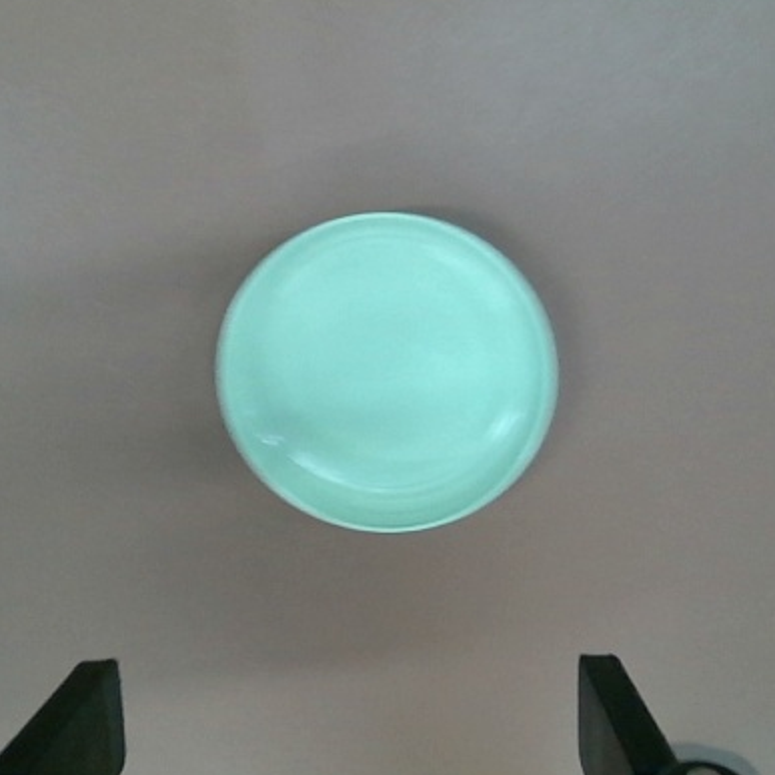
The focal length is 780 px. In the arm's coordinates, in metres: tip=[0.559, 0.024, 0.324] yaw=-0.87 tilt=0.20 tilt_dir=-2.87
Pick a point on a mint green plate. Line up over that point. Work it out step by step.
Mint green plate: at (389, 355)
Going straight down, the gripper lands at: (420, 333)
Offset right in the image ≈ -0.019 m
Offset up in the image ≈ -0.014 m
Image right, in the arm's axes = (cos(yaw), sin(yaw)) = (cos(-0.87), sin(-0.87)) = (0.645, -0.764)
Image up, in the arm's axes = (-sin(yaw), cos(yaw)) = (0.764, 0.645)
Move = offset right × image right + offset up × image up = -0.019 × (0.645, -0.764) + (-0.014) × (0.764, 0.645) = (-0.023, 0.005) m
New position = tip + move = (0.559, 0.024) + (-0.023, 0.005) = (0.536, 0.029) m
Distance to move = √((-0.023)² + 0.005²) = 0.024 m
Lined up before the move (within 0.02 m)? 0.024 ≥ 0.02, so no
